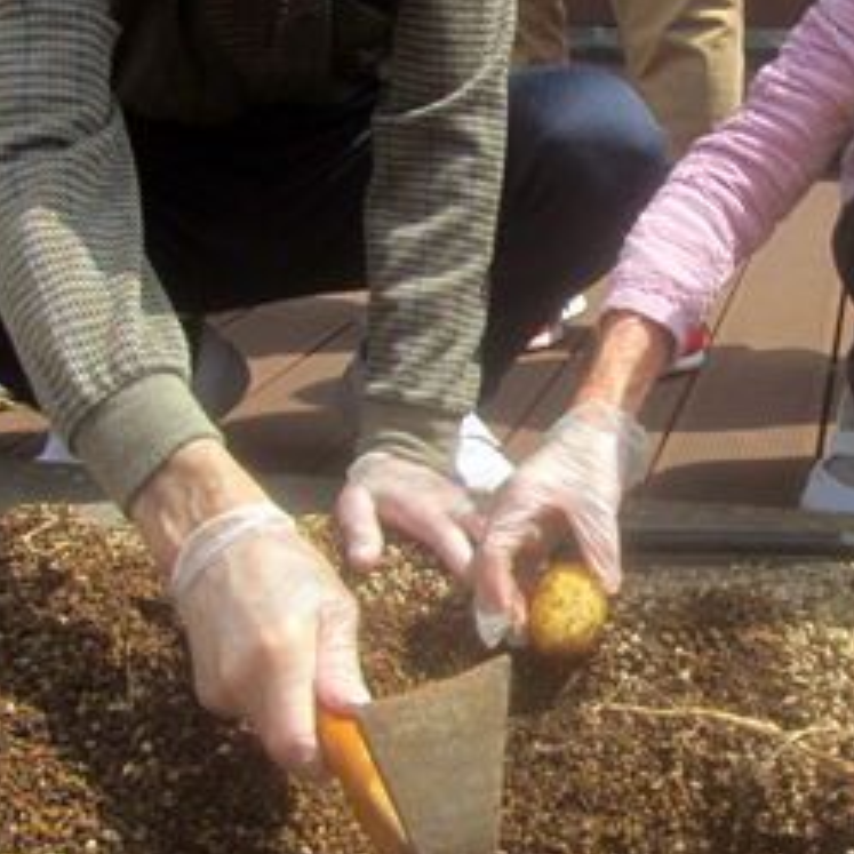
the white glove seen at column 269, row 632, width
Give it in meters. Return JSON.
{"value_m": 0.1}
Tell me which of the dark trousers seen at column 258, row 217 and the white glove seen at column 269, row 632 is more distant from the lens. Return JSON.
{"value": "dark trousers"}
